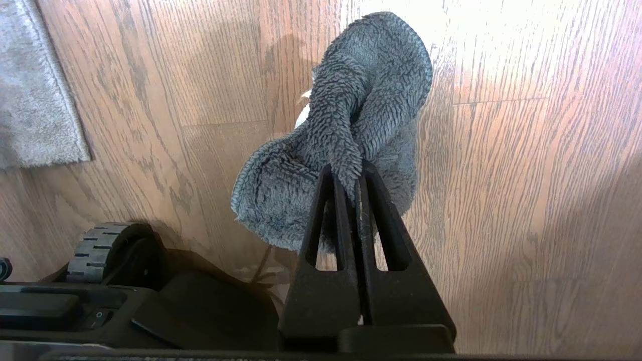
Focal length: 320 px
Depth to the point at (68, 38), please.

~42.6 cm

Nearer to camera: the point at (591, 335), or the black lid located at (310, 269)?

I can't spot any black lid.

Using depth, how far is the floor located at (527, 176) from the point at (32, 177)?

~76.9 cm

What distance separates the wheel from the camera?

~43.5 cm

